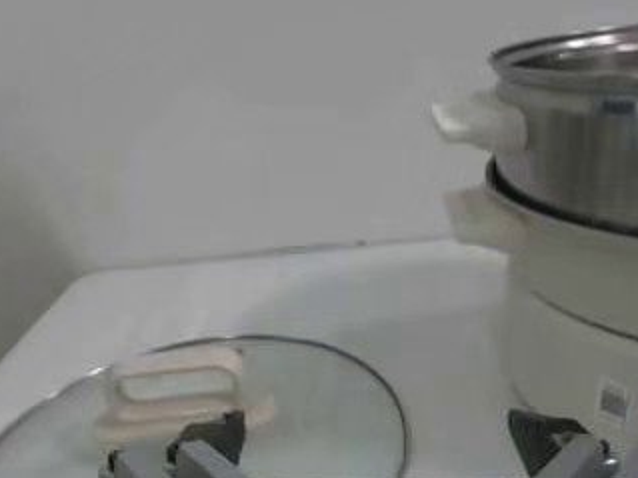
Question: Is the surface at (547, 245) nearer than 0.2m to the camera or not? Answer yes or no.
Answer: No.

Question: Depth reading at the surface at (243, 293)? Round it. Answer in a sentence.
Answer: It's roughly 0.65m from the lens.

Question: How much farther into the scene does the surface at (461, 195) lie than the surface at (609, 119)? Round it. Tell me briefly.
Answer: Approximately 0.13m.

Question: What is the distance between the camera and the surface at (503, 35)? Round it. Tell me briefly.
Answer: Close to 0.65m.

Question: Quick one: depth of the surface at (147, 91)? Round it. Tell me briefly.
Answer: 0.68m or so.

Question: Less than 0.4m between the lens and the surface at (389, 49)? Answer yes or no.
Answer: No.

